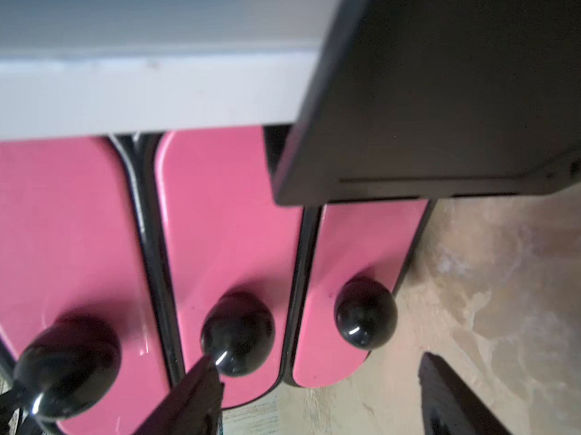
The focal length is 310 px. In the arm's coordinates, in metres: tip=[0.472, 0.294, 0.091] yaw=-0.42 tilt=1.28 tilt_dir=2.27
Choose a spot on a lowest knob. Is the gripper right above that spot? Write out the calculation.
Lowest knob: pixel (365, 313)
Going straight down, the gripper lands at: (502, 340)
Gap right in the image ~ -0.038 m
Gap up in the image ~ 0.001 m
Image right, in the arm's axes = (cos(yaw), sin(yaw)) = (cos(-0.42), sin(-0.42)) = (0.913, -0.408)
Image up, in the arm's axes = (-sin(yaw), cos(yaw)) = (0.408, 0.913)
Move = gap right * image right + gap up * image up = -0.038 * (0.913, -0.408) + 0.001 * (0.408, 0.913) = (-0.034, 0.016) m
New position = tip + move = (0.472, 0.294) + (-0.034, 0.016) = (0.438, 0.310) m
Distance to move = sqrt((-0.034)**2 + 0.016**2) = 0.038 m
Lined up (within 0.02 m)? 0.038 >= 0.02, so no
